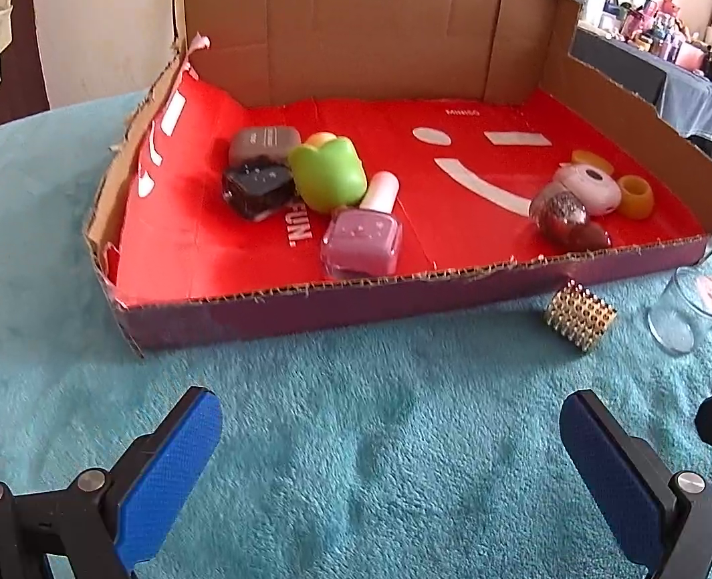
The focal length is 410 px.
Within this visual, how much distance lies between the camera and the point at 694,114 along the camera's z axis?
900 mm

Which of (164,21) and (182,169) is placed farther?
(164,21)

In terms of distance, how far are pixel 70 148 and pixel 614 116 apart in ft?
1.585

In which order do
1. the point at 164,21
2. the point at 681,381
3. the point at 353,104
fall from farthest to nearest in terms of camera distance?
the point at 164,21, the point at 353,104, the point at 681,381

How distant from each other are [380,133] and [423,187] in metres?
0.080

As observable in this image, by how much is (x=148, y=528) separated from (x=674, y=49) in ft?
6.636

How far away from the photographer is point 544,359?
17.3 cm

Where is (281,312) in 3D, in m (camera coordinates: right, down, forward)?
(-0.028, 0.009, 0.151)

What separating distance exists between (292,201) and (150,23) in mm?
1265

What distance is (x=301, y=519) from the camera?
122 mm

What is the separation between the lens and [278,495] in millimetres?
128

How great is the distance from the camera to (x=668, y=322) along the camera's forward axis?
7.49 inches

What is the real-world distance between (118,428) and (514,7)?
1.419 feet

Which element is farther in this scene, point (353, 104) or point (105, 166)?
point (353, 104)

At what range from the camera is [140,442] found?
0.272 feet

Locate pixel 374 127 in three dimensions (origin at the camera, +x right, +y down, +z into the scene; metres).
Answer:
(0.013, -0.129, 0.311)

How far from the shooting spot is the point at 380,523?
0.402 ft

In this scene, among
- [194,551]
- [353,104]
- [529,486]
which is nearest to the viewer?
[194,551]

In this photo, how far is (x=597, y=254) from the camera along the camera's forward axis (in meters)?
0.161

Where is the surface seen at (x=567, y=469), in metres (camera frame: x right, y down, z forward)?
(0.081, 0.071, 0.135)

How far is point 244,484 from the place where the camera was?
0.129 m

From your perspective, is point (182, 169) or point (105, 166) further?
point (105, 166)

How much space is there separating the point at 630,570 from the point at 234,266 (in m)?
0.217
